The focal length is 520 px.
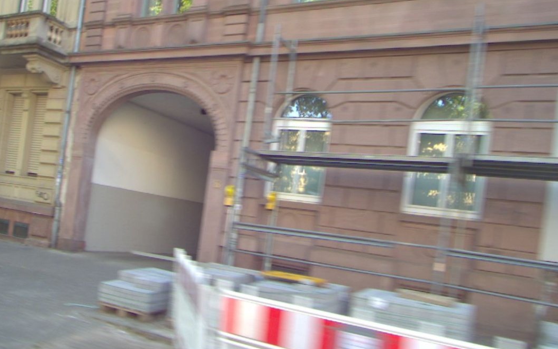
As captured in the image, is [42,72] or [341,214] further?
[42,72]

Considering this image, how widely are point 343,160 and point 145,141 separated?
25.1 feet

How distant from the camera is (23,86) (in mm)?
13117

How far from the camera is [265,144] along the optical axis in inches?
349

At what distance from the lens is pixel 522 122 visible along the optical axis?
7.41 m

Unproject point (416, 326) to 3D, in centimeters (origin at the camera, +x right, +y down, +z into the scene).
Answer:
(148, 159, 580)

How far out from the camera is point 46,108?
12904 millimetres

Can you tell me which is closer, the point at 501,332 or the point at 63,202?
the point at 501,332

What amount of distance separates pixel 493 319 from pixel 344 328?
9.63 feet

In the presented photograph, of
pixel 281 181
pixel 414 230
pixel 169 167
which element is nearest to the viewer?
pixel 414 230

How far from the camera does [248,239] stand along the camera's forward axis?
32.9 feet

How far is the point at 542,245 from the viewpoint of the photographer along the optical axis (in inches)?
318

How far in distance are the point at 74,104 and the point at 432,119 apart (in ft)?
26.9

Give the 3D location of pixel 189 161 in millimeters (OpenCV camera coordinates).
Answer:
(-2839, -379, 16320)

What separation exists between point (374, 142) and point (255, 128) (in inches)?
91.0

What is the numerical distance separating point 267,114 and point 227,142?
0.94 meters

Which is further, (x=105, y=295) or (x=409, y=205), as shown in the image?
(x=409, y=205)

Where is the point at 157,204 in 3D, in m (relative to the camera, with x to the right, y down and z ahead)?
(-3.56, 0.83, 14.98)

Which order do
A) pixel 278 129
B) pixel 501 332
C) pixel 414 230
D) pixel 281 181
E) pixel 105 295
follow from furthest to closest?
pixel 278 129 → pixel 281 181 → pixel 414 230 → pixel 501 332 → pixel 105 295

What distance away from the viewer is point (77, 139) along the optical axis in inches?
480

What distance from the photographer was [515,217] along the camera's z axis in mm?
8277

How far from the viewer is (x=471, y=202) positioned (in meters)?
8.90

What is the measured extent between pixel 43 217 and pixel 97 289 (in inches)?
196
